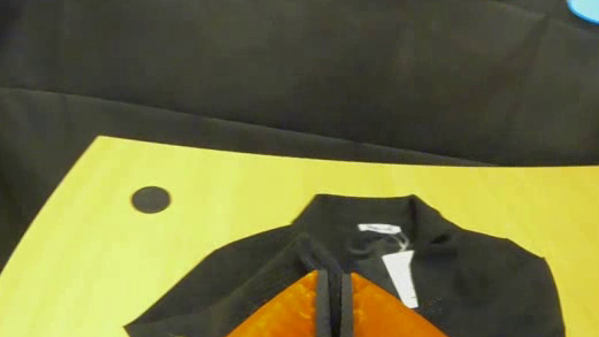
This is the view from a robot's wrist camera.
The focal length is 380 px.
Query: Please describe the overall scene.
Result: A collared item of clothing lies on a yellow surface that has a dark round mark on it, and dark material fills the background. Two orange gripper fingers with dark inner edges extend into view from the bottom. A small part of a light blue object is visible in the top right corner.
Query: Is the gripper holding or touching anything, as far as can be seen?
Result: The gripper does not appear to be holding anything, although its fingers overlap the garment in view, so contact cannot be ruled out.
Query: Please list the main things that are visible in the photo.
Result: Garment, tags, yellow surface, dark circle, dark backdrop, gripper fingers
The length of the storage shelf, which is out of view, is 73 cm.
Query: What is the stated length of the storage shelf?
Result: 73 cm
Query: Please report the distance between the lens and the sleeve at (202,290). No need to be exact.
Result: 295 mm.
